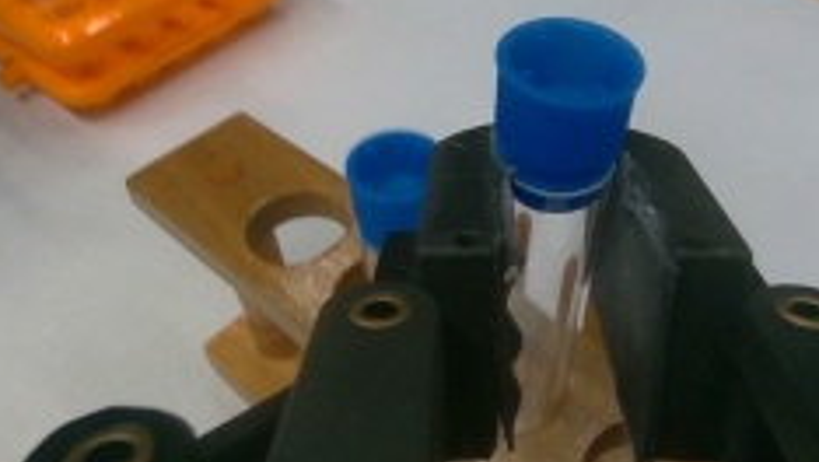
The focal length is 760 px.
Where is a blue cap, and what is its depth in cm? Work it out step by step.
Pixel: (572, 68)
Edges: (564, 209), (572, 20)
Apparent size = sqrt((572 - 564)**2 + (209 - 20)**2) = 189 px
Physical size ~ 2.0 cm
Depth = focal length * physical size / apparent size = 760 * 2.0 / 189 = 8.0 cm
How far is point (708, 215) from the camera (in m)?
0.078
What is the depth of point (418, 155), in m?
0.120
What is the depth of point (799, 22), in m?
0.371
